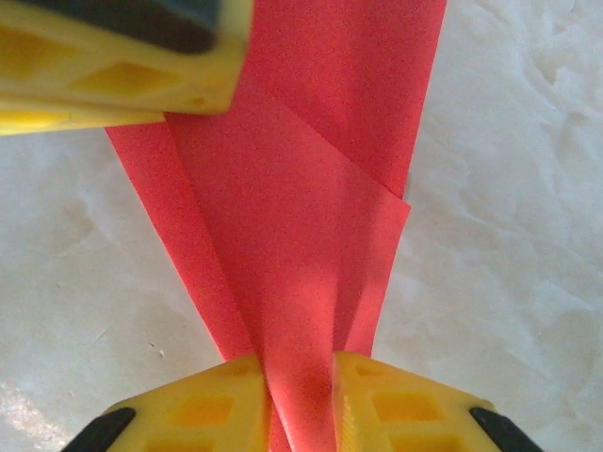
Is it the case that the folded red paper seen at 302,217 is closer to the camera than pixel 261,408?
no
